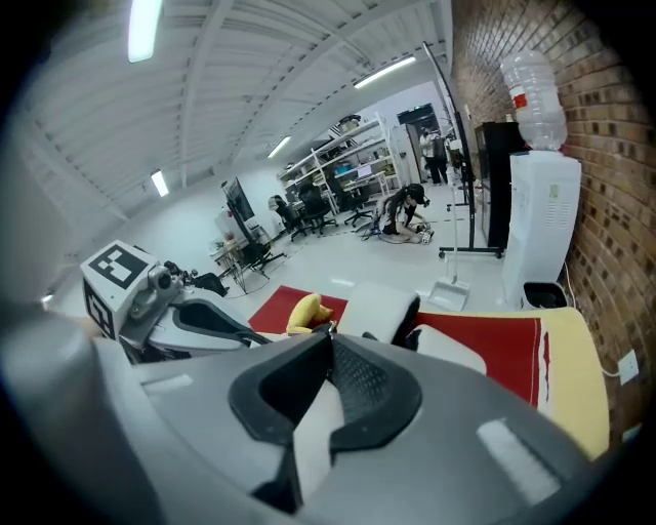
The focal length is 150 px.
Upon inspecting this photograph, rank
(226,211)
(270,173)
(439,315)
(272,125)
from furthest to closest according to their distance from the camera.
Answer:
(270,173) > (226,211) > (272,125) > (439,315)

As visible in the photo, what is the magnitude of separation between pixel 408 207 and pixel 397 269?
2.397 feet

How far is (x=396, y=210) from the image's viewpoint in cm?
157.7

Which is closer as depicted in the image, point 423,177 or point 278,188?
point 423,177

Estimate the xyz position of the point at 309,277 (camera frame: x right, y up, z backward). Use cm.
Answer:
(-30.0, -25.4, -198.3)

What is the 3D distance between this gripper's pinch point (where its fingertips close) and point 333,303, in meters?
0.179

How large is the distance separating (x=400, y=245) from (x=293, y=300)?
1.684 m

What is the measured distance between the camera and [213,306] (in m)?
0.152

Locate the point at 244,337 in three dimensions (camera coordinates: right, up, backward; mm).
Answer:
(-91, -83, -137)

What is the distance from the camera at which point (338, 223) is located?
141.32 inches

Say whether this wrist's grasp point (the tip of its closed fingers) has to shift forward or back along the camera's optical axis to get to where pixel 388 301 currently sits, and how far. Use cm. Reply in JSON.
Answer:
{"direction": "forward", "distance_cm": 5.2}

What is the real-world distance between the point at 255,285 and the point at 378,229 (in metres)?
2.151

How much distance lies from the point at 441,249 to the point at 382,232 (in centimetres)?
79.5

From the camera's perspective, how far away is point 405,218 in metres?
1.556

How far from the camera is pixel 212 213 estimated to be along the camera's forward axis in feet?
11.713

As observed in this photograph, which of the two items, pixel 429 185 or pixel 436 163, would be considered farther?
pixel 429 185

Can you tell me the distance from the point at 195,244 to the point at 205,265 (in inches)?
23.84

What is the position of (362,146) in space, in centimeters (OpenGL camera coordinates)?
(71.2, 263.1, -312.4)

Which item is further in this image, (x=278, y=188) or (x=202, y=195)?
(x=278, y=188)

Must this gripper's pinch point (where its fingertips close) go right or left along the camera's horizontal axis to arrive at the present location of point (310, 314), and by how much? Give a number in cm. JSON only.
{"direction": "left", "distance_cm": 2.6}

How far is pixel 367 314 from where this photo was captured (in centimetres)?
16.2

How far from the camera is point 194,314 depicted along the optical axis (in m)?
0.134

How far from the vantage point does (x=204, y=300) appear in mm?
149

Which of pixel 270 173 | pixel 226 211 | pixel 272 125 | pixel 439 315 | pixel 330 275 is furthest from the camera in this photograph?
pixel 270 173

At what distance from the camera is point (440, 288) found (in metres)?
0.997

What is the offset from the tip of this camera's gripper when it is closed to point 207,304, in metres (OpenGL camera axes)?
(-0.140, -0.001, -0.042)

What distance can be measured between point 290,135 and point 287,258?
128.78 inches
